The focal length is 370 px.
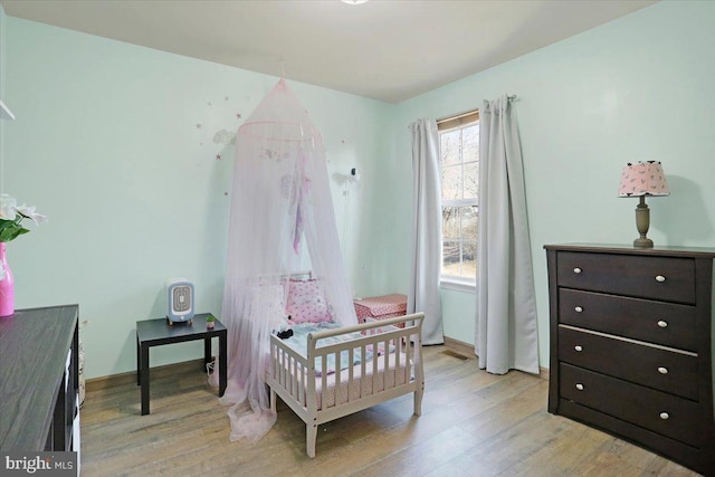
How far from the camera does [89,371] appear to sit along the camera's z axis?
2766 mm

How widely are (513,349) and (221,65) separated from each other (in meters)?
3.49

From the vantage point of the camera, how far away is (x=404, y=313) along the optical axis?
388 cm

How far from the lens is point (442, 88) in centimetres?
374

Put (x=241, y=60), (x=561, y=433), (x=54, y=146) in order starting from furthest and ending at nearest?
1. (x=241, y=60)
2. (x=54, y=146)
3. (x=561, y=433)

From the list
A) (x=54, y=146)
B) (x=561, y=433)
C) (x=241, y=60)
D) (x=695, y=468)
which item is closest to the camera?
(x=695, y=468)

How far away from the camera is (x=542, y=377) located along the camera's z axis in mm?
2977

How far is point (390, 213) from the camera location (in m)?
4.33

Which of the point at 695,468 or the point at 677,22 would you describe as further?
the point at 677,22

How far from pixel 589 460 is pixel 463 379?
110 centimetres

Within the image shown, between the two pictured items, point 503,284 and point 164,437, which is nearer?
point 164,437

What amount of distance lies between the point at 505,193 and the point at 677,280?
1.39 meters

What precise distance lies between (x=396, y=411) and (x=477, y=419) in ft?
1.71

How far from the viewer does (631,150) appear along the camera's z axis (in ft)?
8.21

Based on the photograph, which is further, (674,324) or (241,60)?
(241,60)

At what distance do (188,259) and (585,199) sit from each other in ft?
10.4

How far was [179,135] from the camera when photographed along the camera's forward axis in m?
3.04

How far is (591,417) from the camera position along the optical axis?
2.25 m

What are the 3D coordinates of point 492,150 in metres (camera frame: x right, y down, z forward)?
(1.15, -0.75, 3.16)

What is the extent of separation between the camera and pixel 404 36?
2734 millimetres

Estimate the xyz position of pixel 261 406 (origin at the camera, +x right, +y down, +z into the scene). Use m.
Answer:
(-0.63, 1.11, 2.45)

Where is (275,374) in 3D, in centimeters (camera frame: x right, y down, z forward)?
(-53, 88, 239)

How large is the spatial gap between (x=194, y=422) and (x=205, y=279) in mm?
1207
